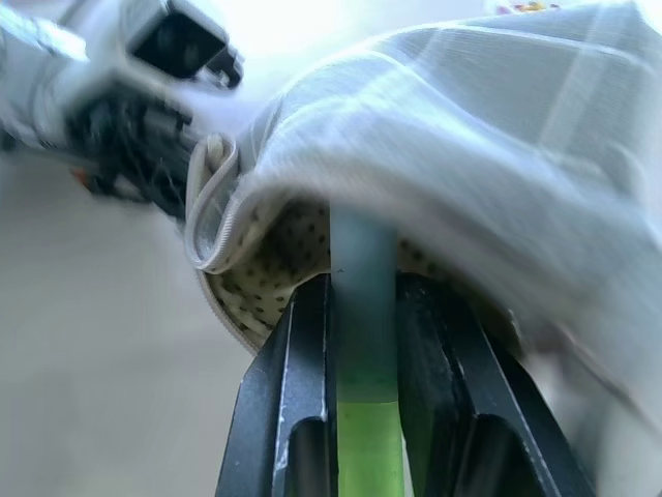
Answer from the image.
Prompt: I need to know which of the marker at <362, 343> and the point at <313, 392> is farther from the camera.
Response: The marker at <362, 343> is the farther one.

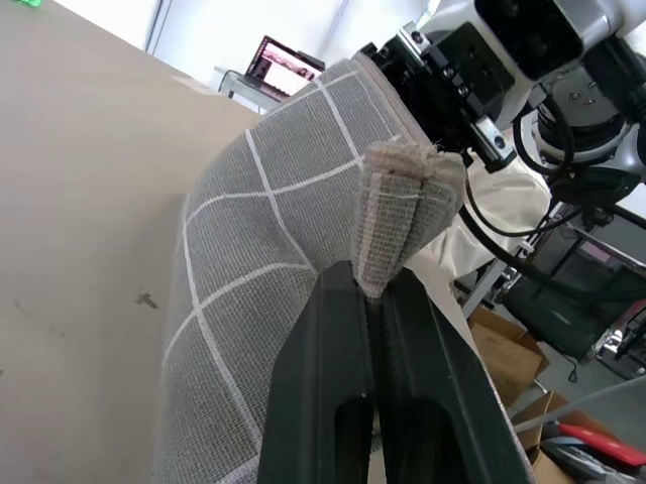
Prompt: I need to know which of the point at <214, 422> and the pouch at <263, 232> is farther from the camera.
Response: The pouch at <263, 232> is the farther one.

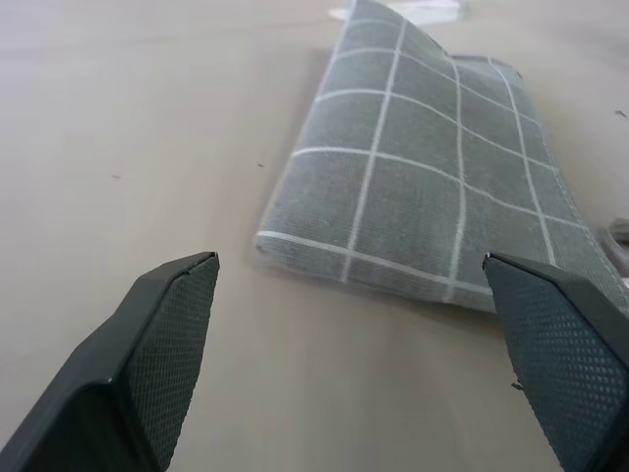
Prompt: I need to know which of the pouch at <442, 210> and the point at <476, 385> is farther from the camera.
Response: The pouch at <442, 210> is the farther one.

